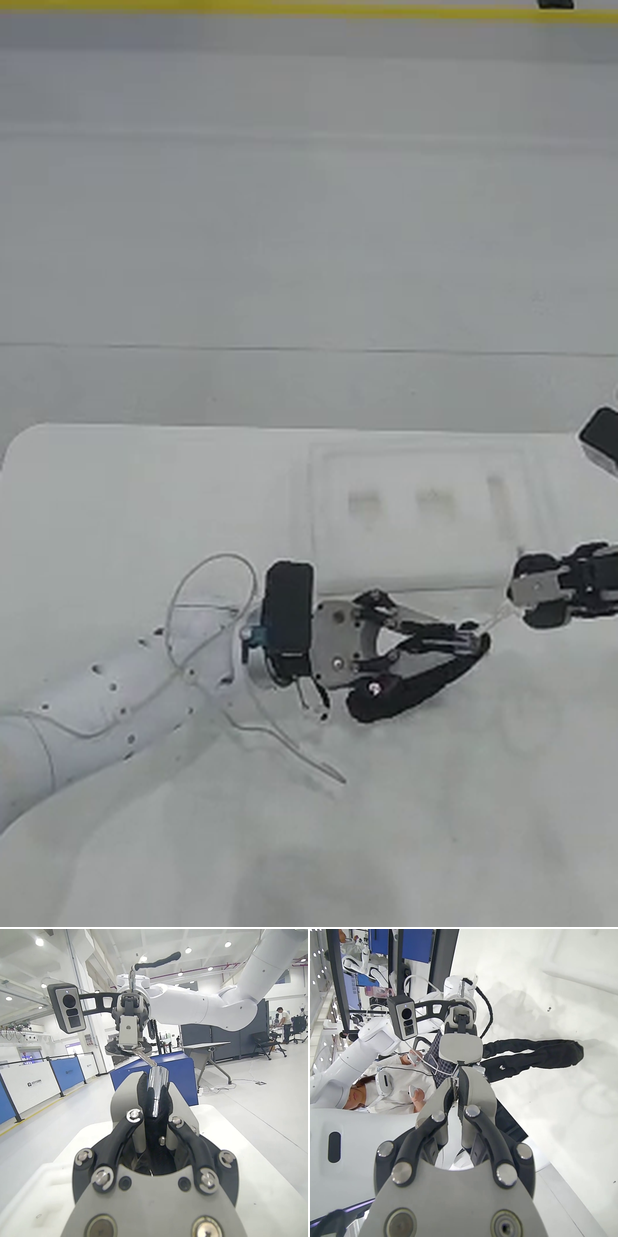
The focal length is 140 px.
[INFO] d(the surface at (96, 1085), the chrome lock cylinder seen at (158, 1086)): 5.01 m
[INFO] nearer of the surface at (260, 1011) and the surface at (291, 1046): The surface at (260, 1011)
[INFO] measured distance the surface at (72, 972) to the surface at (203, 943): 4.43 m
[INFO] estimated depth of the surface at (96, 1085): 4.73 m
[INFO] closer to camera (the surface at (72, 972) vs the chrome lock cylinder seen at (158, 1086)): The chrome lock cylinder seen at (158, 1086)
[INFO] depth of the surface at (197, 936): 4.15 m
